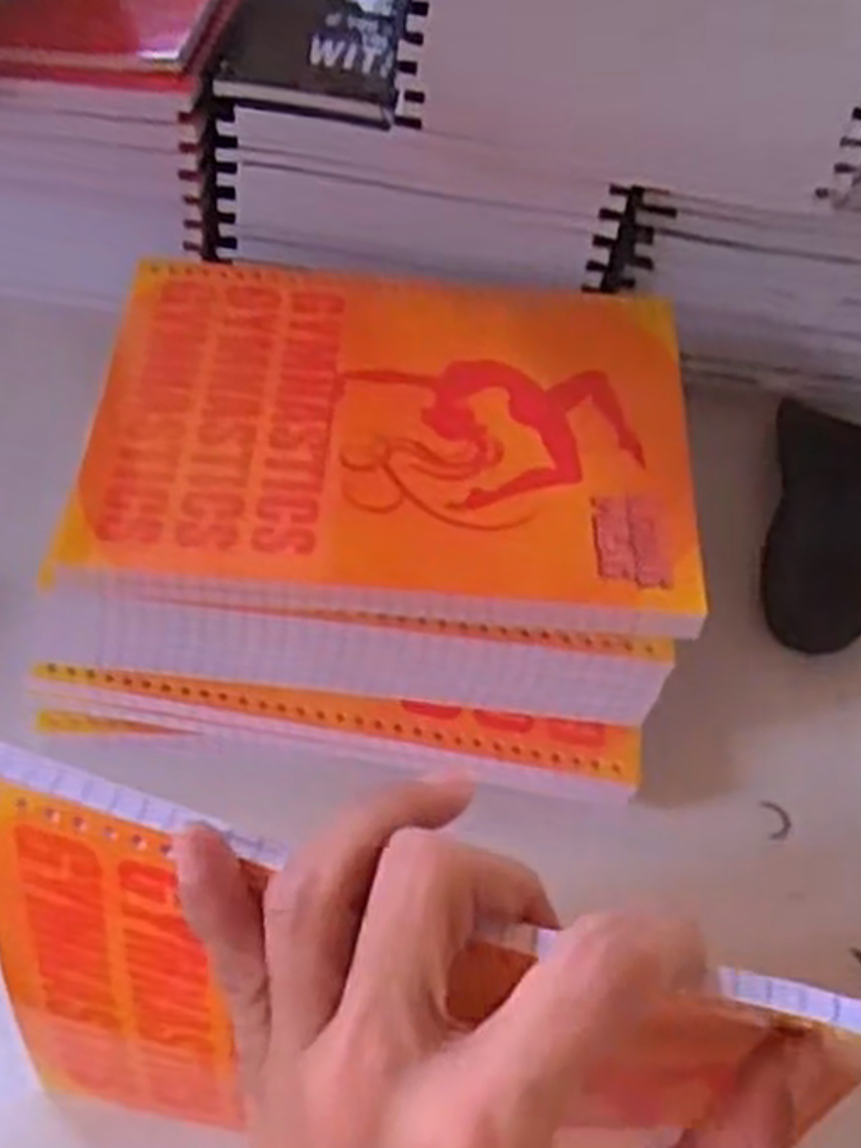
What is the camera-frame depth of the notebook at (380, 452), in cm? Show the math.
Edges: (86, 439), (694, 486)
Real size parallel to the image plane ≈ 20.7 cm
Size in the image = √((694 - 86)² + (486 - 439)²) = 610 px
Focal length ≈ 1280 px
Distance = focal length × real size / size in the image = 1280 × 20.7 / 610 = 43.4 cm
